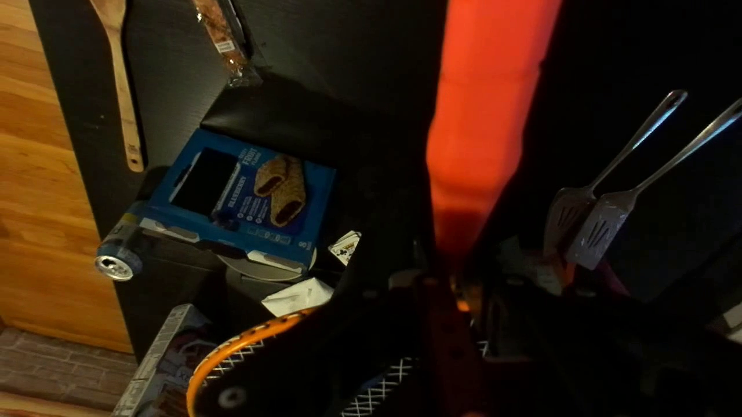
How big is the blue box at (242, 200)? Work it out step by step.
Physical size ≈ 20.7 cm
Edge pixels: (165, 176), (321, 226)
Size in pixels = √((321 − 165)² + (226 − 176)²) = 164 px
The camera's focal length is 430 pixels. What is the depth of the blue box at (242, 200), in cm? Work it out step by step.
Depth = focal length × physical size / size in pixels = 430 × 20.7 / 164 = 54.3 cm
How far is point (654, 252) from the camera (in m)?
0.655
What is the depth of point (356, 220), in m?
0.683
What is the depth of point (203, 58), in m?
0.523
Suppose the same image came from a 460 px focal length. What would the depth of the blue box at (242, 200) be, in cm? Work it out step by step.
Depth = focal length × physical size / size in pixels = 460 × 20.7 / 164 = 58.1 cm
